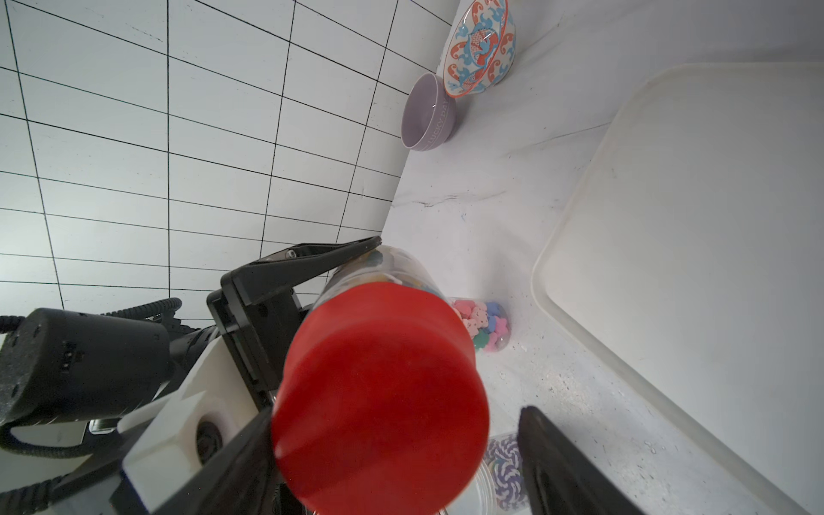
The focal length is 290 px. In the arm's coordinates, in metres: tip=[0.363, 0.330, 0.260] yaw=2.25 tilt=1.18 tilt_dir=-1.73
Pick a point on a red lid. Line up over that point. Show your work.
Red lid: at (382, 415)
Going straight down, the gripper lands at: (402, 422)
Gap right in the image ~ 0.013 m (measured parallel to the ground, though from here the point appears left of the landing spot)
Gap up in the image ~ 0.005 m
Image right, in the arm's axes = (cos(yaw), sin(yaw)) = (cos(2.25), sin(2.25)) = (-0.628, 0.778)
Image up, in the arm's axes = (-sin(yaw), cos(yaw)) = (-0.778, -0.628)
Move = gap right * image right + gap up * image up = 0.013 * (-0.628, 0.778) + 0.005 * (-0.778, -0.628) = (-0.012, 0.007) m
New position = tip + move = (0.363, 0.330) + (-0.012, 0.007) = (0.351, 0.337) m
Length of the move = sqrt((-0.012)**2 + 0.007**2) = 0.014 m
Lined up before the move (within 0.02 m)? 0.014 < 0.02, so yes
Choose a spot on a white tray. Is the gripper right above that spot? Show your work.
White tray: at (679, 271)
Going straight down, the gripper lands at: (402, 422)
Gap right in the image ~ 0.020 m
Gap up in the image ~ 0.077 m
Image right, in the arm's axes = (cos(yaw), sin(yaw)) = (cos(2.25), sin(2.25)) = (-0.628, 0.778)
Image up, in the arm's axes = (-sin(yaw), cos(yaw)) = (-0.778, -0.628)
Move = gap right * image right + gap up * image up = 0.020 * (-0.628, 0.778) + 0.077 * (-0.778, -0.628) = (-0.072, -0.033) m
New position = tip + move = (0.363, 0.330) + (-0.072, -0.033) = (0.291, 0.297) m
Length of the move = sqrt((-0.072)**2 + (-0.033)**2) = 0.079 m
Lined up (within 0.02 m)? 0.079 >= 0.02, so no
